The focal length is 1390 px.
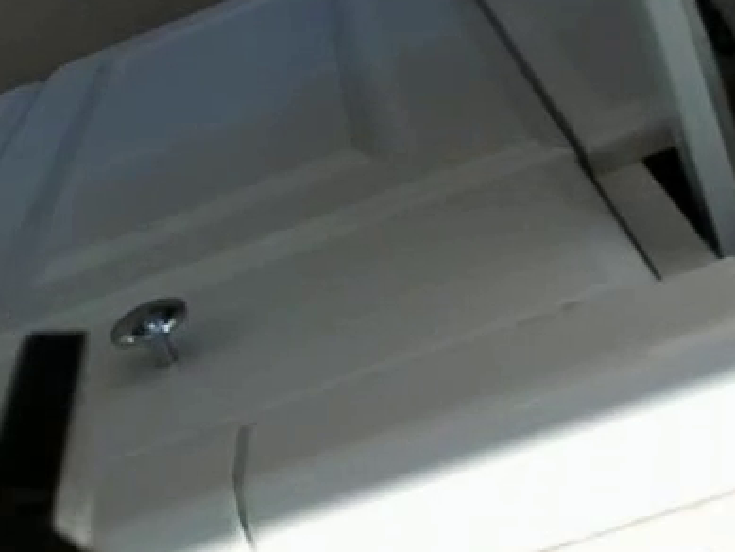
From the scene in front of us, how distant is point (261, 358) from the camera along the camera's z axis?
0.484m

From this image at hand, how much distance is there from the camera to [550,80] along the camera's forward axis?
0.635 meters

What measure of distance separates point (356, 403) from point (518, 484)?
0.060 metres

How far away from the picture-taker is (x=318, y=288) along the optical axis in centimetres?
52.2

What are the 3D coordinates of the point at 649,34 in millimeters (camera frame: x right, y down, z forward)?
(88, -76, 447)

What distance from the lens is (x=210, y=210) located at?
2.170 ft

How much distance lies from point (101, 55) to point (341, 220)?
2.239 feet

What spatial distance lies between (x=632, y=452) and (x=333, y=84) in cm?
44.4

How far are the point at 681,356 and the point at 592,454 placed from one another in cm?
3.5

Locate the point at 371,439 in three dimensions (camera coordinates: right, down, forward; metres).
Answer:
(0.000, 0.045, 0.390)

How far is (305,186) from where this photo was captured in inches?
25.28

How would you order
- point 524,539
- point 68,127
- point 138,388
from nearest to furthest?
point 524,539
point 138,388
point 68,127

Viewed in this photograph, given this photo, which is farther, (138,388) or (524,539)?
(138,388)

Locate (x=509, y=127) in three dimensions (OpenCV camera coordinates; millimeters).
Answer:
(60, -64, 605)

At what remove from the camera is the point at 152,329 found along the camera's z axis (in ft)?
1.667

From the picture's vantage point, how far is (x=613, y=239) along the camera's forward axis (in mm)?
470

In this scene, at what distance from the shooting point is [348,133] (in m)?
0.691

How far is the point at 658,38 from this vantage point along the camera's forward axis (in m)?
0.443

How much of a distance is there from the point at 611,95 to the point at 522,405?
241mm

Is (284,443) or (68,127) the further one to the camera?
(68,127)

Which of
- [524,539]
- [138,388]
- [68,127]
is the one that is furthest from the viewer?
[68,127]

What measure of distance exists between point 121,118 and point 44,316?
1.134 ft
